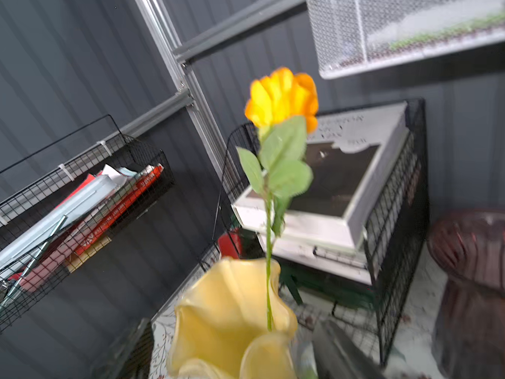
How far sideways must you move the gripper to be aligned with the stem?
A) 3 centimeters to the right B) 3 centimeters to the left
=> A
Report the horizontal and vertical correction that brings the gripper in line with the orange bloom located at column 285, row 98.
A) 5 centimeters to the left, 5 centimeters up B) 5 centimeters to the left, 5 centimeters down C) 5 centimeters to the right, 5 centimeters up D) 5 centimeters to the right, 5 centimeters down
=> C
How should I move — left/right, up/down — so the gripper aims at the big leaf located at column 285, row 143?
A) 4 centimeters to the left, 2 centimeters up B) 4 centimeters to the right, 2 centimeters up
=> B
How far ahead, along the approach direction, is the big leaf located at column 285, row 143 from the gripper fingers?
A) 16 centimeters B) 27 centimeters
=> A
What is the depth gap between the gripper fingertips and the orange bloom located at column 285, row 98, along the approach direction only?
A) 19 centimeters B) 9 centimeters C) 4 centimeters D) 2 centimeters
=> A
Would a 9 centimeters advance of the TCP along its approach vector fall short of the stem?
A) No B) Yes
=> B
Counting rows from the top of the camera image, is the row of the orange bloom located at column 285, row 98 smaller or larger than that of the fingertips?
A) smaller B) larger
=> A
